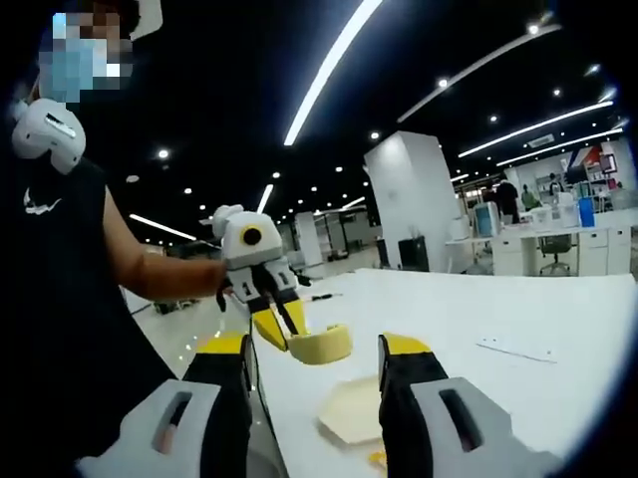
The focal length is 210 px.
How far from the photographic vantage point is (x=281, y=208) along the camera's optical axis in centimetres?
537.7

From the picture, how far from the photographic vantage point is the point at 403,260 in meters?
2.91

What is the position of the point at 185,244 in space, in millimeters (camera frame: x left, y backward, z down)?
(3481, -4950, 23)

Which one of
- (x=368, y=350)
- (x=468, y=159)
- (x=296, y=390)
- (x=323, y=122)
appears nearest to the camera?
(x=296, y=390)

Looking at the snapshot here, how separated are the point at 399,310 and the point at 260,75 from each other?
2357mm

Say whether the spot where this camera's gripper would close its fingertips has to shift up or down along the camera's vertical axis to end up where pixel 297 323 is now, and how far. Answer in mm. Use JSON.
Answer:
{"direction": "down", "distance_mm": 22}

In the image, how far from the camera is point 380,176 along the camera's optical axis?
11.243 feet

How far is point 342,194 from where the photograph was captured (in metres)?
5.32

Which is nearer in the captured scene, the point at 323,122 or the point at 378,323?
the point at 378,323

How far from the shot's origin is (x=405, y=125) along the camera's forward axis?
2.85 meters

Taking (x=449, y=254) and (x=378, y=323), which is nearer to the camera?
(x=378, y=323)

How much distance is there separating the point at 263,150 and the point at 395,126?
2176 millimetres

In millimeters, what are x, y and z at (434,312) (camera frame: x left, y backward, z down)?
(-495, -743, 285)

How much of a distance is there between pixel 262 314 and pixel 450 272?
3.20 m

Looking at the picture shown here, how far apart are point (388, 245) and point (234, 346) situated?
3.70m

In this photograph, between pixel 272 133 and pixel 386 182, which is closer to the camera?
pixel 272 133

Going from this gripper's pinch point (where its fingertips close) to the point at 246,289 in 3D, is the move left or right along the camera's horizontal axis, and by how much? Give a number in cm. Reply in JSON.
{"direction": "left", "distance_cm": 9.1}

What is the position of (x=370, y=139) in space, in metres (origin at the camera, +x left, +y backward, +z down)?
(-0.976, -3.306, -1.828)

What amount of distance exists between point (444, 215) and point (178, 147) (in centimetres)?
408.8

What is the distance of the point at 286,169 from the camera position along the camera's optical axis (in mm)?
3921

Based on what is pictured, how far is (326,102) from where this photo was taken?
2230 mm

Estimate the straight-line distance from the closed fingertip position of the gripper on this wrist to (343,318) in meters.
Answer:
0.90

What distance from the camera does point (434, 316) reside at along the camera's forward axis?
2.342 ft

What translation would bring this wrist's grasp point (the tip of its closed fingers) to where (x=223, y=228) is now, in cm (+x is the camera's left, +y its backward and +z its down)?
(12.6, -12.1, -7.4)

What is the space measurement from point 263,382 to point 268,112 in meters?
2.72

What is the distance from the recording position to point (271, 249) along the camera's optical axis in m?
0.27

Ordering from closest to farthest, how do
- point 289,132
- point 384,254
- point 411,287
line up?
1. point 411,287
2. point 289,132
3. point 384,254
